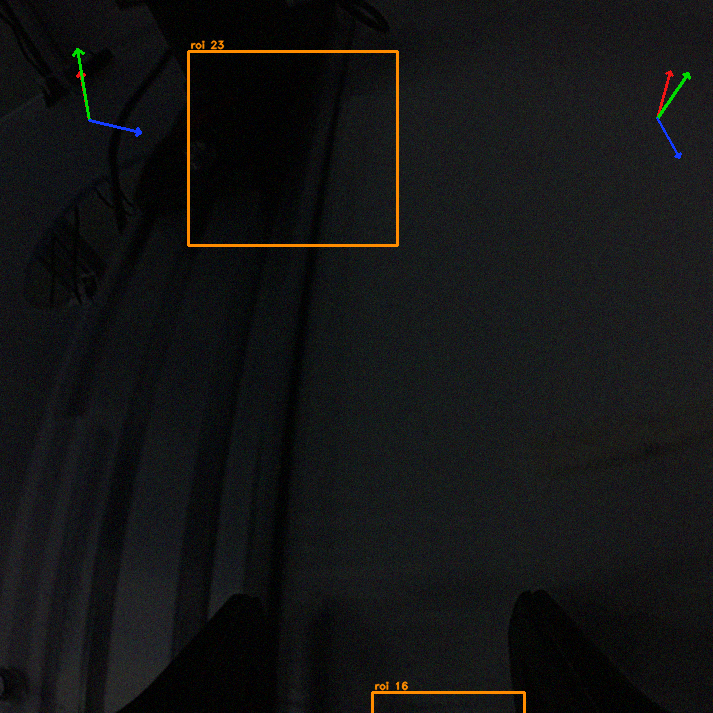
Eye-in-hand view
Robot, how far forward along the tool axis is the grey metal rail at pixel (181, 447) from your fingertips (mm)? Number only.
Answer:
50
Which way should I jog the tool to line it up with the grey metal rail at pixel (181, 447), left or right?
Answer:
left
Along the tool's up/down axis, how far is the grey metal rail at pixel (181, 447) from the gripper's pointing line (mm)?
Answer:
up 5
